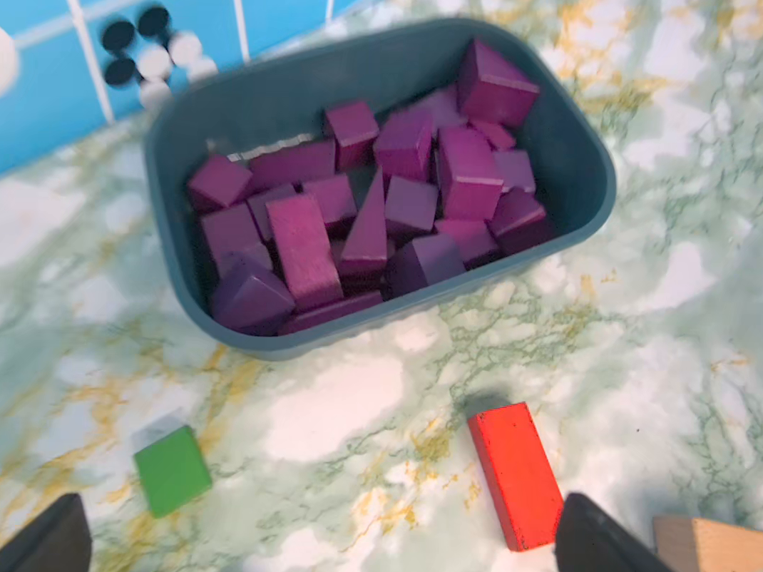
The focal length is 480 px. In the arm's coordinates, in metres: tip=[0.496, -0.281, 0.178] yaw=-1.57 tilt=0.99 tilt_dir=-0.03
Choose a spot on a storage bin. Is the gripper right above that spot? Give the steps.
Storage bin: pixel (316, 75)
Where the gripper would land: (301, 530)
Offset right in the image ≈ 0.008 m
Offset up in the image ≈ 0.238 m
Image right, in the arm's axes = (cos(yaw), sin(yaw)) = (cos(-1.57), sin(-1.57)) = (0.001, -1.000)
Image up, in the arm's axes = (-sin(yaw), cos(yaw)) = (1.000, 0.001)
Move = offset right × image right + offset up × image up = 0.008 × (0.001, -1.000) + 0.238 × (1.000, 0.001) = (0.238, -0.008) m
Target = tip + move = (0.496, -0.281) + (0.238, -0.008) = (0.734, -0.289) m
Distance to move = √(0.238² + (-0.008)²) = 0.238 m
Lined up (within 0.02 m)? 0.238 ≥ 0.02, so no
